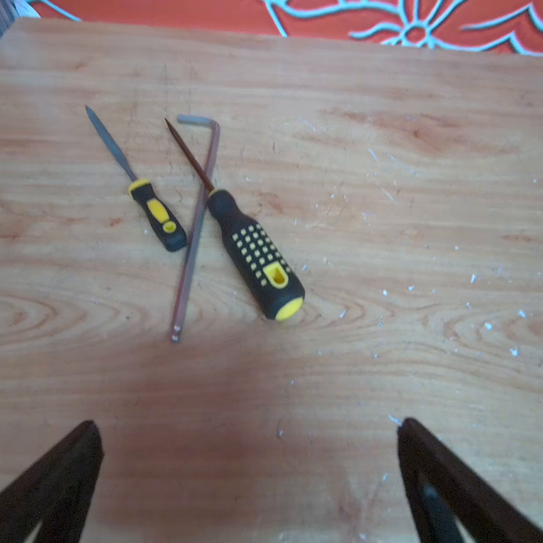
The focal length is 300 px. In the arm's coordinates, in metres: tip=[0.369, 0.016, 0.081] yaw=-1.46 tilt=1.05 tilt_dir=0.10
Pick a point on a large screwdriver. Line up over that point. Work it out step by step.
Large screwdriver: at (262, 266)
Where the gripper would land: (240, 452)
Error right in the picture ≈ 0.011 m
Error up in the picture ≈ 0.084 m
Picture right, in the arm's axes = (cos(yaw), sin(yaw)) = (cos(-1.46), sin(-1.46)) = (0.111, -0.994)
Picture up, in the arm's axes = (-sin(yaw), cos(yaw)) = (0.994, 0.111)
Move = error right · picture right + error up · picture up = 0.011 · (0.111, -0.994) + 0.084 · (0.994, 0.111) = (0.085, -0.002) m
Goal = tip + move = (0.369, 0.016) + (0.085, -0.002) = (0.454, 0.014) m
Distance to move = √(0.085² + (-0.002)²) = 0.085 m
Lined up before moving (within 0.02 m)? 0.085 ≥ 0.02, so no
